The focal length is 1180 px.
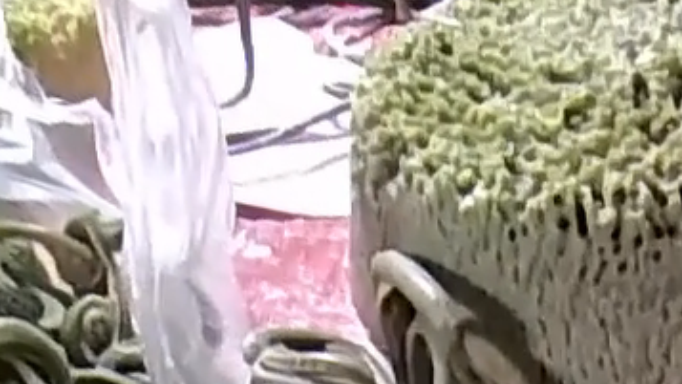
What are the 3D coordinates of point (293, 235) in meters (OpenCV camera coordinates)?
(-0.010, 0.010, 0.262)

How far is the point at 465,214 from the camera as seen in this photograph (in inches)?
7.50

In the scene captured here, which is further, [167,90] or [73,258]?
[73,258]

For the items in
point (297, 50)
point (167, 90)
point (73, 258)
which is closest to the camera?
point (167, 90)

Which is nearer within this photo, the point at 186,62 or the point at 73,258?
the point at 186,62

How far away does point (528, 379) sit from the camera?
195 millimetres

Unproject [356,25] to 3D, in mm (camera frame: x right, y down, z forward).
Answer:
(5, -48, 346)

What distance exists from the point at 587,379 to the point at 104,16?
9.5cm

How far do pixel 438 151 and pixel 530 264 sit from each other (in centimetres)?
2.5

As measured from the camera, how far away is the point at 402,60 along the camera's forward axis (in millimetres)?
227

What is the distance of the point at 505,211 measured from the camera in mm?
186

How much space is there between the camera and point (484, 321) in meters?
0.195

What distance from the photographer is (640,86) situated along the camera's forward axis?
20.0cm

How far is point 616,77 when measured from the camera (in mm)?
201

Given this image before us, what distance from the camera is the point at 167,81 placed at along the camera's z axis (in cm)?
17.8

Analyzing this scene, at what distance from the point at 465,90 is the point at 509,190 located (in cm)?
3.2

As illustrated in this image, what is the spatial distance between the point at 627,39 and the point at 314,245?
0.083m

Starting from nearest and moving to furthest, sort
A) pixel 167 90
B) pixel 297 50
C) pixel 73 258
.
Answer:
pixel 167 90
pixel 73 258
pixel 297 50

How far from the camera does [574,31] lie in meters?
0.224

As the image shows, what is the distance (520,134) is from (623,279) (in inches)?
1.21

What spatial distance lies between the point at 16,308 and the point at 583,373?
9.9 centimetres

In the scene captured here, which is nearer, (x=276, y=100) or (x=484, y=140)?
(x=484, y=140)

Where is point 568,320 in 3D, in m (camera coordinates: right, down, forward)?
(0.037, 0.021, 0.188)
